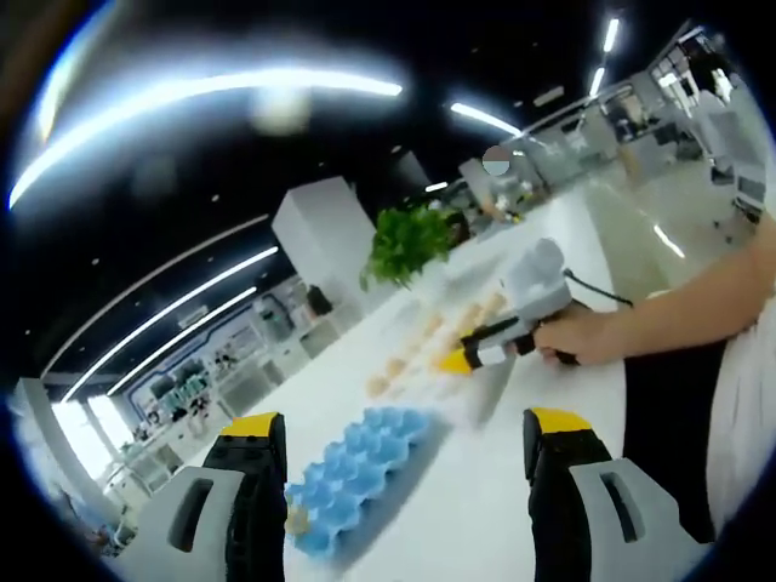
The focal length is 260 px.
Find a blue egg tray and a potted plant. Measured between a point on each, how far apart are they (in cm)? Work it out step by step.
Blue egg tray: at (376, 445), depth: about 28.0 cm
Potted plant: at (410, 241), depth: about 80.1 cm
Offset across the image: about 35.6 cm
Depth offset = 80.1 - 28.0 = 52.1 cm
Total distance = sqrt(offset across the image^2 + depth offset^2) = sqrt(35.6^2 + 52.1^2) = 63.1 cm
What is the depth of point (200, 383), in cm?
369.0
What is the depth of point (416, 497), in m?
0.211
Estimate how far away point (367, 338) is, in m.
0.927
